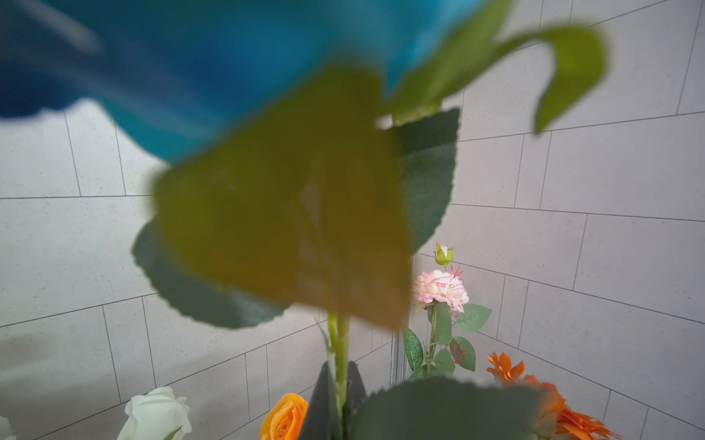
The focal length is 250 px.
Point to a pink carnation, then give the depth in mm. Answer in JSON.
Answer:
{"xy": [439, 286], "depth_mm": 315}

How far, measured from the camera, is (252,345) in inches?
16.52

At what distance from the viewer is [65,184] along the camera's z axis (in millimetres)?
259

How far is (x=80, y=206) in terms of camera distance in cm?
26.8

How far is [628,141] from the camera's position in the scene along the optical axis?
342 mm

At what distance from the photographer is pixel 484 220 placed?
0.494m

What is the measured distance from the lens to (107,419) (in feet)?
1.018

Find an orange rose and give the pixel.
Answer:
(283,417)

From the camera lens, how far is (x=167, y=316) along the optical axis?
336 mm

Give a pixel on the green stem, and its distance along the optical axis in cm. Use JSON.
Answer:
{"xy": [340, 343], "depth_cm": 8.9}

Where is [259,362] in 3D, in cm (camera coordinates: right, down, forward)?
(-14.9, 22.2, 43.3)

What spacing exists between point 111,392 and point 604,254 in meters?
0.705

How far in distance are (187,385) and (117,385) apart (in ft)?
0.274

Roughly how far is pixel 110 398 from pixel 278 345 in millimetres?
226

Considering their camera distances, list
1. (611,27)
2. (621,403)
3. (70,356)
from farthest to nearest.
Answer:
1. (621,403)
2. (611,27)
3. (70,356)

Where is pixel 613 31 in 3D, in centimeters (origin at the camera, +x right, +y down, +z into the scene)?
(37.2, -25.4, 34.2)

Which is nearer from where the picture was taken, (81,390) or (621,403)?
(81,390)

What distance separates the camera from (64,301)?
27.2 cm

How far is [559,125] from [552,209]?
12.6 centimetres
